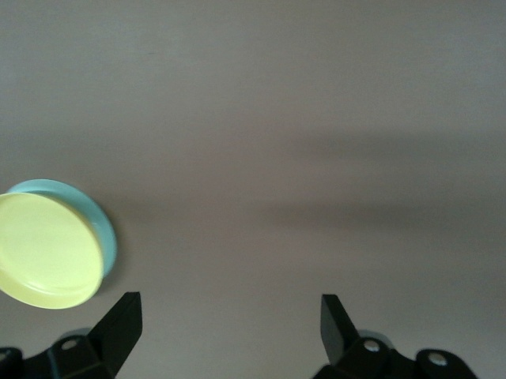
Input: The yellow plate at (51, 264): how far in front of the fingers, along the direction the hand points?
Output: The forward distance from the fingertips along the gripper's pointing direction to the yellow plate is 28.7 centimeters.
Input: Lateral offset, tool tip to the yellow plate?
Output: The horizontal offset in the image from the tool tip to the yellow plate is 29.3 centimeters left.
